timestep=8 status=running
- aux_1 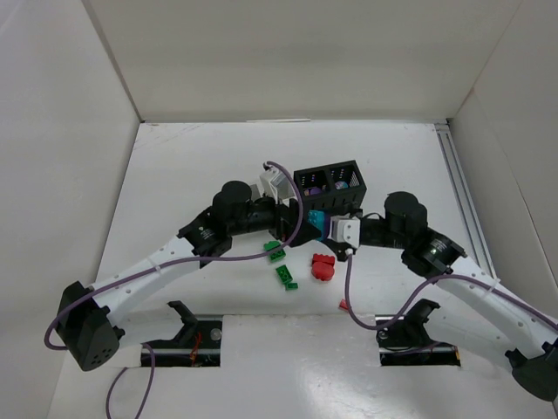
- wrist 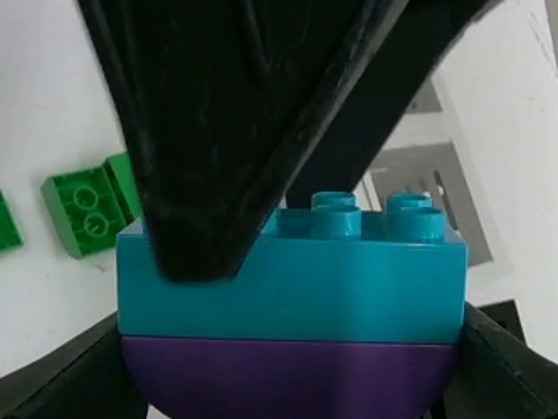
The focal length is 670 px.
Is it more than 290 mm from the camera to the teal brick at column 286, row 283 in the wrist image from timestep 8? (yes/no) no
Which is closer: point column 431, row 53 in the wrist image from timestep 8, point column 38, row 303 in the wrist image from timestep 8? point column 431, row 53 in the wrist image from timestep 8
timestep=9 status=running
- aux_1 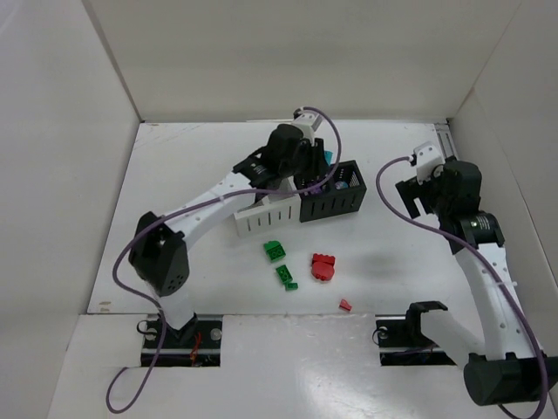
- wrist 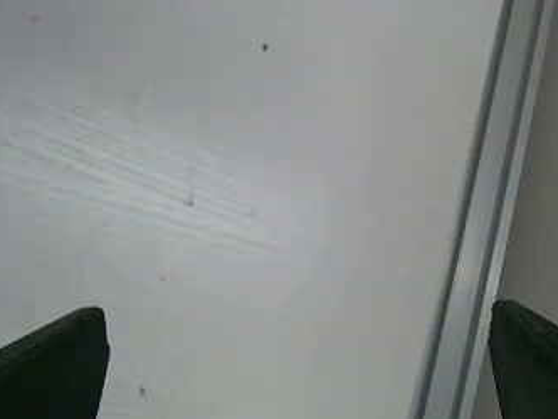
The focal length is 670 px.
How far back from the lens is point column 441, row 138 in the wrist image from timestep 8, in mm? 381 mm
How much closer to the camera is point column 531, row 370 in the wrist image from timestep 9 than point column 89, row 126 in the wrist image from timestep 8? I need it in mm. 293 mm
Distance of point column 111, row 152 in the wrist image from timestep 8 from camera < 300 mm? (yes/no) no
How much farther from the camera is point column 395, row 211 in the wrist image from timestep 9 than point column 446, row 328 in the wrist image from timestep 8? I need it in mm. 311 mm
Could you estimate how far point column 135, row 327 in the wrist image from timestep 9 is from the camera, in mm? 361 mm
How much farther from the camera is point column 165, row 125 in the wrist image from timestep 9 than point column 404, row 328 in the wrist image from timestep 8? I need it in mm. 256 mm
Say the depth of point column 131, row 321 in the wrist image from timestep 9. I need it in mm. 361 mm
